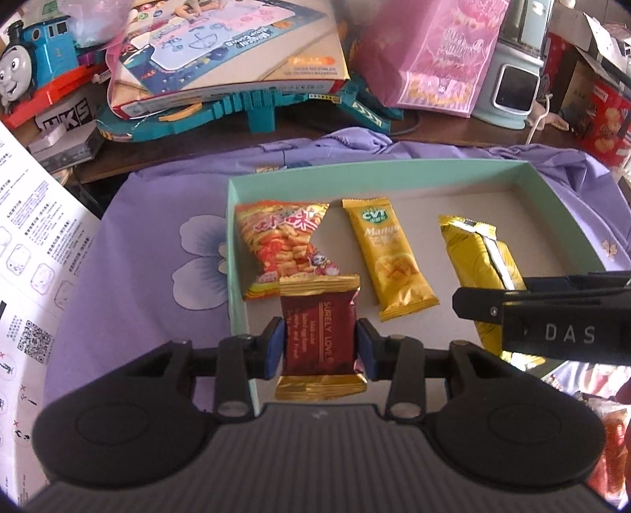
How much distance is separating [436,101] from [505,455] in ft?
1.626

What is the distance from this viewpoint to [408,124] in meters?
0.427

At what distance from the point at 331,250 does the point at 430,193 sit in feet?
0.484

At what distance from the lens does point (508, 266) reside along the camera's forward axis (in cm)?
16.1

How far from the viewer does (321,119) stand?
407 millimetres

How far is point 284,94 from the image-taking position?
0.360 m

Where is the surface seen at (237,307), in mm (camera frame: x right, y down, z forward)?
(-56, 38, 196)

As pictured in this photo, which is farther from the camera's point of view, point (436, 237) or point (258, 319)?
point (436, 237)

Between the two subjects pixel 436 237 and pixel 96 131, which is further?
pixel 96 131

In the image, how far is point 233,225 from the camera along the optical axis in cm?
24.4

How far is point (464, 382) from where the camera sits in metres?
0.068

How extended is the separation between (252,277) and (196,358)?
14.4cm

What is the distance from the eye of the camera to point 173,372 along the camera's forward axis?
72 millimetres

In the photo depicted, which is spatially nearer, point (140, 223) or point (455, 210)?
point (140, 223)

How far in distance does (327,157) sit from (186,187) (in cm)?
17.6

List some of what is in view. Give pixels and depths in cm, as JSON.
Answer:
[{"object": "dark red packet", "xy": [320, 339], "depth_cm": 12.8}, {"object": "purple cloth", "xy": [130, 245], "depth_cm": 27.3}, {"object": "orange snack bag", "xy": [282, 247], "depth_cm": 22.5}, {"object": "yellow mango bar", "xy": [389, 257], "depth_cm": 25.7}]

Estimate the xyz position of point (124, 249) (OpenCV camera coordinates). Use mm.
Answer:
(-212, -3, 270)

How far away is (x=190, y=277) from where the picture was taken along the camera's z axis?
0.255 m
